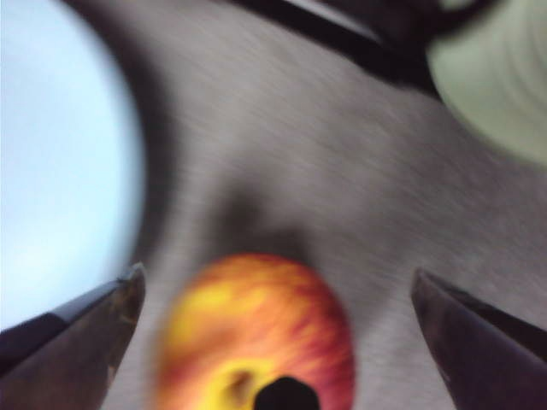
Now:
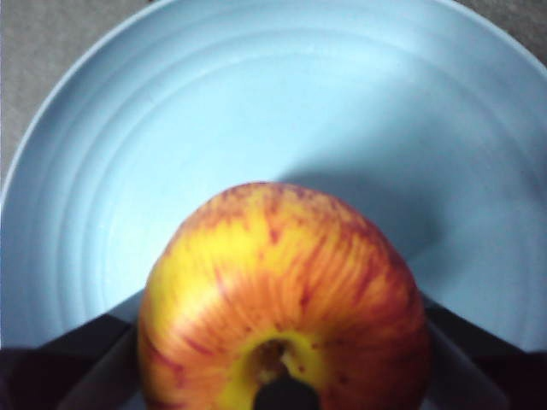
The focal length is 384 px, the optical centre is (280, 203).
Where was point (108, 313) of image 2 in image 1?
on the gripper
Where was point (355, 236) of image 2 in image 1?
moved
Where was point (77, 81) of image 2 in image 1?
out of view
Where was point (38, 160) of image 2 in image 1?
out of view
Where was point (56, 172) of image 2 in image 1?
out of view
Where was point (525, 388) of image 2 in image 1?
on the gripper
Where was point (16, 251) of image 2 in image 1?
out of view
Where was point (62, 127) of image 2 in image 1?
out of view
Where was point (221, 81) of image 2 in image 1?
out of view
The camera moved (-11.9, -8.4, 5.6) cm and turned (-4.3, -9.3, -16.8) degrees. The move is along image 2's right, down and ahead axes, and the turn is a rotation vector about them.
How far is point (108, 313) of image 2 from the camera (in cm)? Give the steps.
Same point in image 1: it moves with the camera, so can't triangulate
Depth ≈ 10.5 cm
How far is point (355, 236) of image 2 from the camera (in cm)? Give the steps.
Same point in image 1: it moved, so can't triangulate
Depth ≈ 8.8 cm
